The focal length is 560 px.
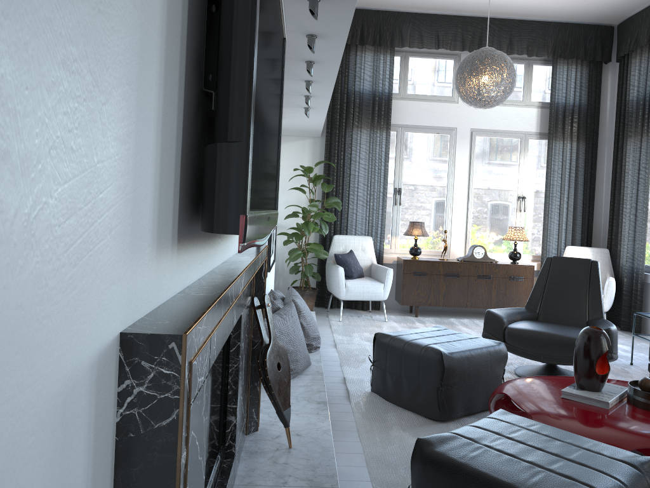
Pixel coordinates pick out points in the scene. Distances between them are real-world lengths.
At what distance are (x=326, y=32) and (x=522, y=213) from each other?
177 inches

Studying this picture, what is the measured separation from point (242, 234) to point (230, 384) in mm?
1065

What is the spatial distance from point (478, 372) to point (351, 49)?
418 centimetres

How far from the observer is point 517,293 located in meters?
5.93

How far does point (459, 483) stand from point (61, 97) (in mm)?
1548

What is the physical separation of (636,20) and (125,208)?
655 cm

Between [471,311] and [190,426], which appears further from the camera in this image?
[471,311]

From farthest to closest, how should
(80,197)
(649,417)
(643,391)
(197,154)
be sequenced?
(643,391)
(649,417)
(197,154)
(80,197)

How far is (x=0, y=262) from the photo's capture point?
398 mm

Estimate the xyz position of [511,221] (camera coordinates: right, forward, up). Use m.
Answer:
(2.13, 6.43, 0.00)

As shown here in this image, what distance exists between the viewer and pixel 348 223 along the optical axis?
6206 mm

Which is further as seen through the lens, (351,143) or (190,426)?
(351,143)

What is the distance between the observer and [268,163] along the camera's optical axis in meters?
1.51

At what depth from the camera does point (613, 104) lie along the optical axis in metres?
6.43

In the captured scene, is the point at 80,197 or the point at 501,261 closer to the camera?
the point at 80,197

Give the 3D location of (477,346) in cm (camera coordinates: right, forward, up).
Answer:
(85, 313, -70)

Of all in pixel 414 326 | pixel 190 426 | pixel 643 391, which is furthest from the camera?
pixel 414 326

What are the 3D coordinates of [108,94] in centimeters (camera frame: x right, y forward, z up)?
(-23, 60, 13)

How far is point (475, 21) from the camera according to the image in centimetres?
617

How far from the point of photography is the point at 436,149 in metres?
6.38

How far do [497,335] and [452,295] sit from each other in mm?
2078

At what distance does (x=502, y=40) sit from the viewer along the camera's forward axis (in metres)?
6.17

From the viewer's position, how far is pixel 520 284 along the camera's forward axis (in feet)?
19.4
